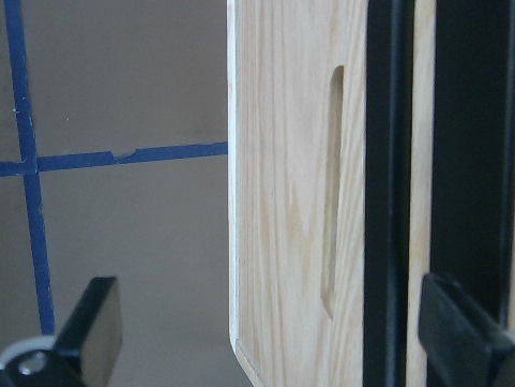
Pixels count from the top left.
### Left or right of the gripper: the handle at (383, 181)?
Right.

